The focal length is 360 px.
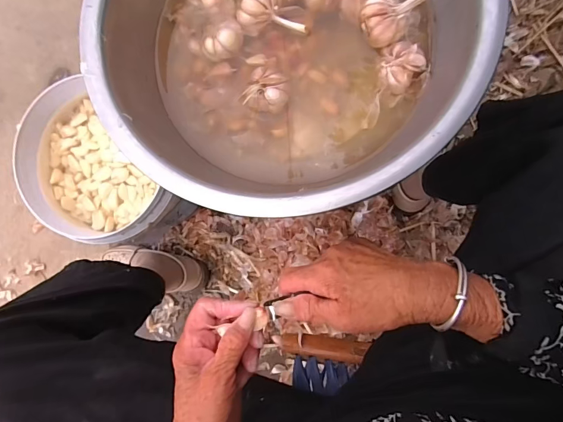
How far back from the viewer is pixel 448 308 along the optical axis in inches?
10.50

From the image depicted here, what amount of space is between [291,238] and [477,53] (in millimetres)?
469

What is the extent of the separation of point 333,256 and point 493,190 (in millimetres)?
201

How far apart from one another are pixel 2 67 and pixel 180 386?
983 mm

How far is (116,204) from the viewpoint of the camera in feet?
2.056

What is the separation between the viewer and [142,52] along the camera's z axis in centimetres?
41.6

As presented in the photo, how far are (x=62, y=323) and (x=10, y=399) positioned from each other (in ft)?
0.319

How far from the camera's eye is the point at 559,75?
678 millimetres

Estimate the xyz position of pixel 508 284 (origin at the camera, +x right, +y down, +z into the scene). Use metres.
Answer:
(0.175, 0.057, 0.275)

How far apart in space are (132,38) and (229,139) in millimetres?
150

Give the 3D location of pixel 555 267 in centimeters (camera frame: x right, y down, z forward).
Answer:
(23.4, 4.8, 30.4)

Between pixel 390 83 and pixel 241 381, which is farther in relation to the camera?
pixel 390 83

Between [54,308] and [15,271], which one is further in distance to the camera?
[15,271]

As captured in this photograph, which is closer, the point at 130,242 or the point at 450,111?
the point at 450,111

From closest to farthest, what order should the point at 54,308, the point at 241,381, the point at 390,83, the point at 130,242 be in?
the point at 241,381
the point at 390,83
the point at 54,308
the point at 130,242

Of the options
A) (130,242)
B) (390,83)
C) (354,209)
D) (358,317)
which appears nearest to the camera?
(358,317)

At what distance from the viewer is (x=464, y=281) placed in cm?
27.1

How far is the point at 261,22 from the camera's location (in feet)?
1.375

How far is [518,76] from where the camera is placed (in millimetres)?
709

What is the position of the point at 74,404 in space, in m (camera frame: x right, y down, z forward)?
(-0.204, 0.190, 0.363)

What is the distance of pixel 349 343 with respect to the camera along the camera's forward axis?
1.552 feet

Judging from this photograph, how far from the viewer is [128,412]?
0.374 metres

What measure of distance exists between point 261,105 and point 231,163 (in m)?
0.075
